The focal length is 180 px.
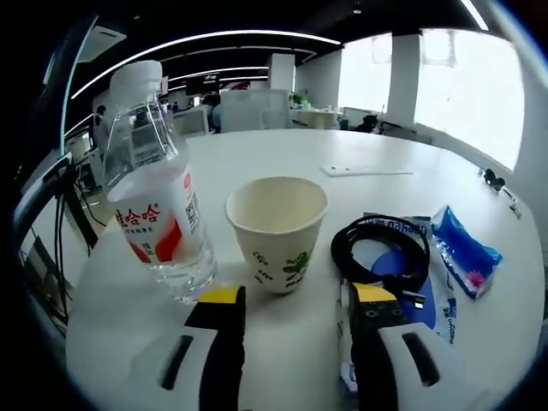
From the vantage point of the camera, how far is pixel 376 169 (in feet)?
1.385

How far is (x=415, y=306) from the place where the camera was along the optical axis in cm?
10.2

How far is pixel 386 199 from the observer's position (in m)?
0.295

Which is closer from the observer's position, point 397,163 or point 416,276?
point 416,276

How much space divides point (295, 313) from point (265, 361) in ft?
0.160

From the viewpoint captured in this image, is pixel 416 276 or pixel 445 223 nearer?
pixel 416 276

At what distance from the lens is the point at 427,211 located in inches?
10.55

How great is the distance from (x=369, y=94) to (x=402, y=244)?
148.65 inches

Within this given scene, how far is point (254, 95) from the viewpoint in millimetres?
933

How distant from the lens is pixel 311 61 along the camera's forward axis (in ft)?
14.071

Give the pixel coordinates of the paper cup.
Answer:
[276,229]

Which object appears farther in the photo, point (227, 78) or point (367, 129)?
point (227, 78)

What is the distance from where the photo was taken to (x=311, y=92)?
4.782m

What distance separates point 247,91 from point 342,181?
0.950m

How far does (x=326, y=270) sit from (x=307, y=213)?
0.066 metres

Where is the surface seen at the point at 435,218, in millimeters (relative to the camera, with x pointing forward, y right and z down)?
(206, 212, 12)

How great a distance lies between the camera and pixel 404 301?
11.9 centimetres

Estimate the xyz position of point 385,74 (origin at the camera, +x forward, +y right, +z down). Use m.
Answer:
(2.241, 1.694, -2.443)
